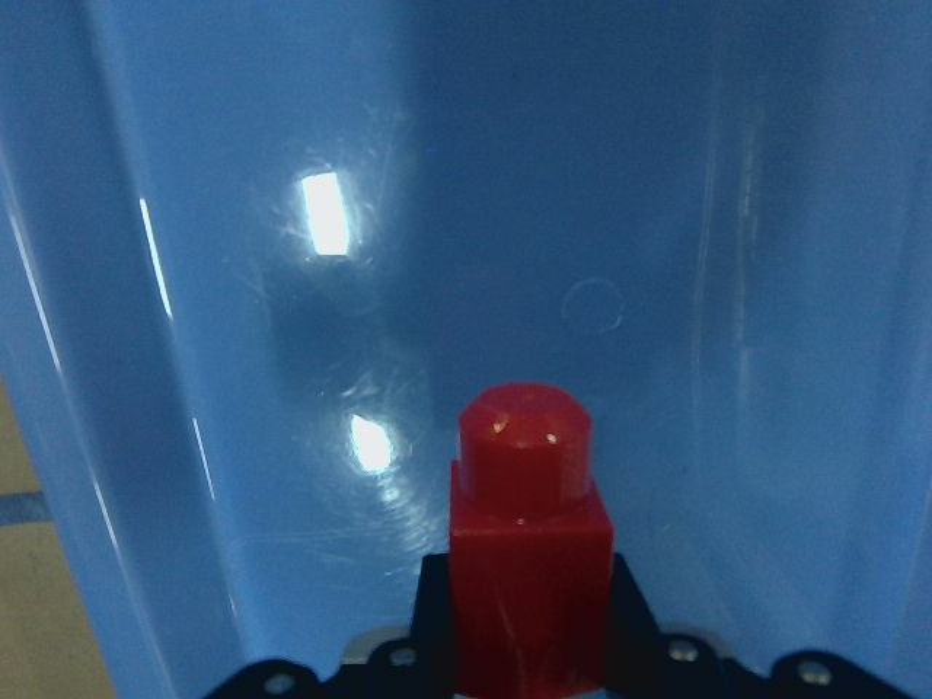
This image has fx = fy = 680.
Q1. Which way in the onboard image, up or down, gets the tool pointing at the red block located at (529,520)? Answer in a sentence.
A1. Go up.

